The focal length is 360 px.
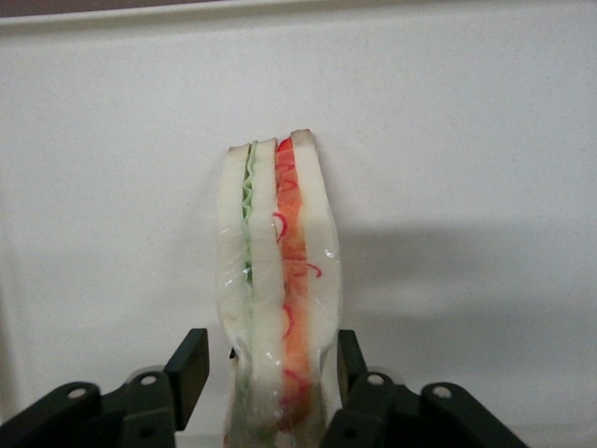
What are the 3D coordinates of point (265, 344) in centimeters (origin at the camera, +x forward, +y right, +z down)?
(12.7, -1.3, 4.1)

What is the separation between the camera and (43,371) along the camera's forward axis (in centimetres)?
22.5

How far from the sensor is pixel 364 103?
7.73 inches

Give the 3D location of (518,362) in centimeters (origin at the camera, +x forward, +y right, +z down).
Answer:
(21.5, 13.0, 8.0)

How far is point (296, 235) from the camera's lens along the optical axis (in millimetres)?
138

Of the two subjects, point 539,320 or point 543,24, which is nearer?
point 543,24

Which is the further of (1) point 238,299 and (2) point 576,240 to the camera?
(2) point 576,240

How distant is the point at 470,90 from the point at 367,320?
0.461ft

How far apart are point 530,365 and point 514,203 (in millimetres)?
99

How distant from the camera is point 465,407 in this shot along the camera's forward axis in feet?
0.323

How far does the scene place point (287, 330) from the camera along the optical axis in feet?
0.423

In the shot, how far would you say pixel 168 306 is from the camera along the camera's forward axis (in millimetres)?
216

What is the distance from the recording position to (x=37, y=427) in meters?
0.092

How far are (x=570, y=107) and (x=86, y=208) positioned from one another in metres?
0.276

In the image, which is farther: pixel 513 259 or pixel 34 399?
pixel 34 399

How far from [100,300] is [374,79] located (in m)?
0.204

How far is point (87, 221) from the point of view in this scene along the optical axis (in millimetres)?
210

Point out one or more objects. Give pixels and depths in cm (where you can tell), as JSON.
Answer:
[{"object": "sandwich", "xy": [277, 299], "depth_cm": 13.2}, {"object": "tray", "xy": [466, 141]}]
